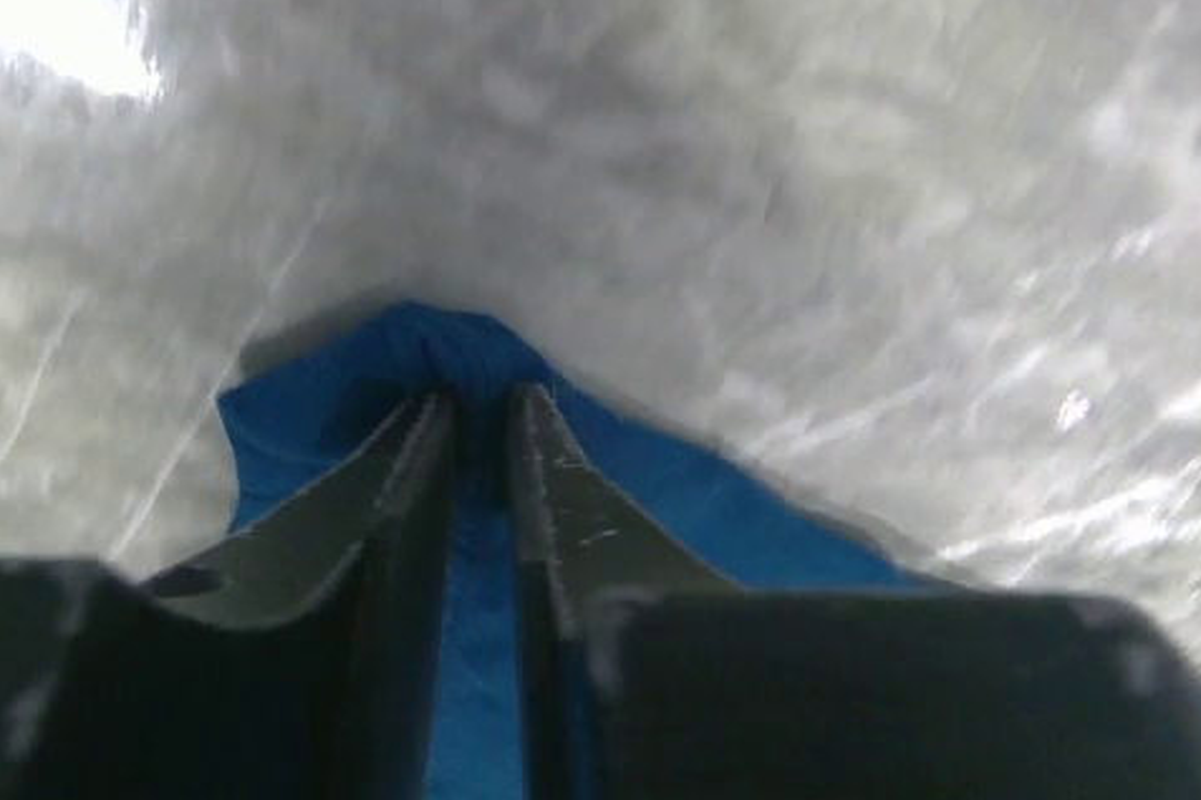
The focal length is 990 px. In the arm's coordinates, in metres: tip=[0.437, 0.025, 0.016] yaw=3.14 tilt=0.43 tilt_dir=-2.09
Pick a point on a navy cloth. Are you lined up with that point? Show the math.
Navy cloth: at (296, 417)
Going straight down, the gripper lands at: (475, 389)
Gap right in the image ≈ -0.027 m
Gap up in the image ≈ -0.001 m
Image right, in the arm's axes = (cos(yaw), sin(yaw)) = (cos(3.14), sin(3.14)) = (-1.000, 0.002)
Image up, in the arm's axes = (-sin(yaw), cos(yaw)) = (-0.002, -1.000)
Move = gap right × image right + gap up × image up = -0.027 × (-1.000, 0.002) + (-0.001) × (-0.002, -1.000) = (0.027, 0.001) m
New position = tip + move = (0.437, 0.025) + (0.027, 0.001) = (0.464, 0.026) m
Distance to move = √(0.027² + 0.001²) = 0.027 m
Lined up (within 0.02 m)? 0.027 ≥ 0.02, so no
